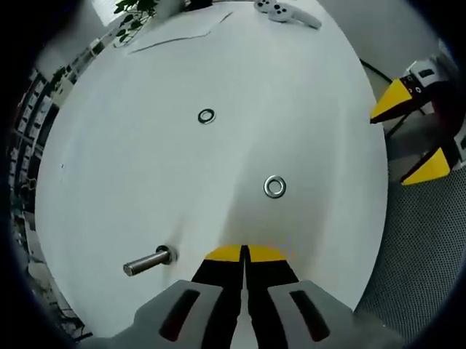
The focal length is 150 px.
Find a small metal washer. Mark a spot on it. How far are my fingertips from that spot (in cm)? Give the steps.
Where the fingertips would meet: pixel (237, 236), depth: about 12.4 cm
Small metal washer: pixel (274, 178), depth: about 13.5 cm
Forward = object depth - fingertip depth = 13.5 - 12.4 = 1.1 cm
Right of the fingertips: about 3.2 cm
Down from the fingertips: about -4.9 cm
Distance = sqrt(forward^2 + right^2 + down^2) = sqrt(1.1^2 + 3.2^2 + (-4.9)^2) = 6.0 cm
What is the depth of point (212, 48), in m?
0.189
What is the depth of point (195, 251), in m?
0.124
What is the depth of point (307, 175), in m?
0.133
